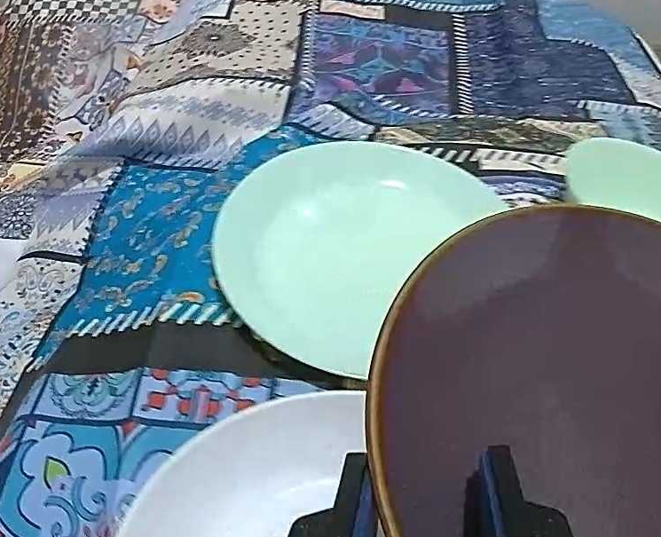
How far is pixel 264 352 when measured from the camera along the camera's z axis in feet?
0.86

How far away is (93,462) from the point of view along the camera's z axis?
0.737 feet

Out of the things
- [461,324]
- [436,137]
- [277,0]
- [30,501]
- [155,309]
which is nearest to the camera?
[461,324]

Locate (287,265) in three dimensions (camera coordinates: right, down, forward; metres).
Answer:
(-0.024, -0.002, 0.300)

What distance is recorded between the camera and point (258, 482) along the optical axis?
20.6cm

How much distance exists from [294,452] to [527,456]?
0.376ft

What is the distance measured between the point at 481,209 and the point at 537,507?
0.27 meters

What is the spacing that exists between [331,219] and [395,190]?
0.05m

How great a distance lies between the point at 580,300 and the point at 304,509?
5.21 inches

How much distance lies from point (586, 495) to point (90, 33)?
86.3cm

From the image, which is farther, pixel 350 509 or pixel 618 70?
pixel 618 70

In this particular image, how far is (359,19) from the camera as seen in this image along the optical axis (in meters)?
0.68

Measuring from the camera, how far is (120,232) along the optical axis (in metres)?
0.45

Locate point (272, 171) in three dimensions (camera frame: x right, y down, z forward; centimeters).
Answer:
(-3.7, -6.1, 33.8)

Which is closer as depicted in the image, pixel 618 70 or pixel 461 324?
pixel 461 324

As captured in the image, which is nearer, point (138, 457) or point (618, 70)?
point (138, 457)

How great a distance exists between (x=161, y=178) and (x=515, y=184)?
0.31 m

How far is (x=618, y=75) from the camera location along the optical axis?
1.898 feet

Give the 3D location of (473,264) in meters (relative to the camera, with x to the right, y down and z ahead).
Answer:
(0.040, -0.001, 0.149)

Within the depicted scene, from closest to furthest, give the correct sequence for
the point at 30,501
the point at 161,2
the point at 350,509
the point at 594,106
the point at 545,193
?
the point at 350,509 → the point at 30,501 → the point at 545,193 → the point at 594,106 → the point at 161,2

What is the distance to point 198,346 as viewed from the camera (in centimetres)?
26.5

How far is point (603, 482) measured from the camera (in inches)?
4.92

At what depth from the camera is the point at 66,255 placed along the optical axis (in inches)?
17.35
